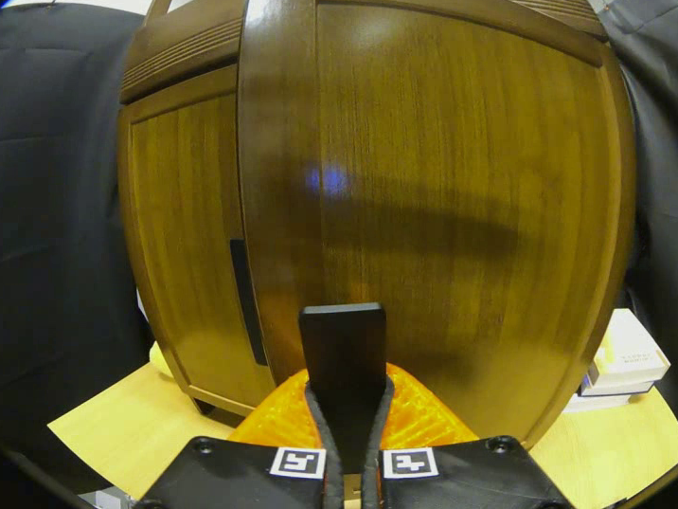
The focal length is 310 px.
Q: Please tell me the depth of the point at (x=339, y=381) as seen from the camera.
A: 0.109 m.
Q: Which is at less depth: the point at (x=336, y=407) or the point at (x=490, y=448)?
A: The point at (x=490, y=448).
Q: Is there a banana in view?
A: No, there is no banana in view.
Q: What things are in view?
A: A brown wooden cabinet with a dark handle, a flat black piece at the gripper, a stack of white book-like items, a light wooden table and black cloth are in view.
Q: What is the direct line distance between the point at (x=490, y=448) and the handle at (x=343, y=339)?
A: 0.067 m.
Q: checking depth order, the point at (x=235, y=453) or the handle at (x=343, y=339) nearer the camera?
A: The point at (x=235, y=453).
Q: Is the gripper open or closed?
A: The gripper looks closed, with its fingers together around a flat black piece.
